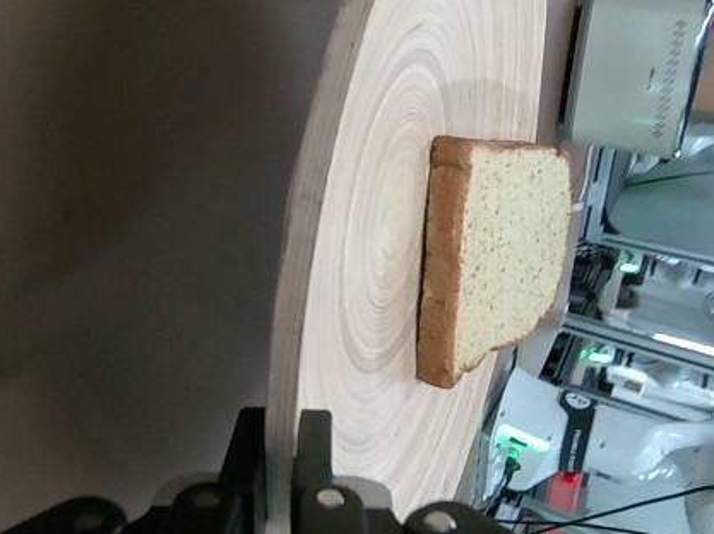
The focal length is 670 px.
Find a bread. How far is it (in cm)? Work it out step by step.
Pixel: (497, 194)
Endpoints: (488, 351), (503, 143)
Apparent size = √((503 − 488)² + (351 − 143)²) = 209 px
Real size ≈ 9.1 cm
Depth = focal length × real size / apparent size = 670 × 9.1 / 209 = 29.2 cm
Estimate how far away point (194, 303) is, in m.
0.30
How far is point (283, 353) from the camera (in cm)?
13.4
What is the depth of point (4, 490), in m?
0.23
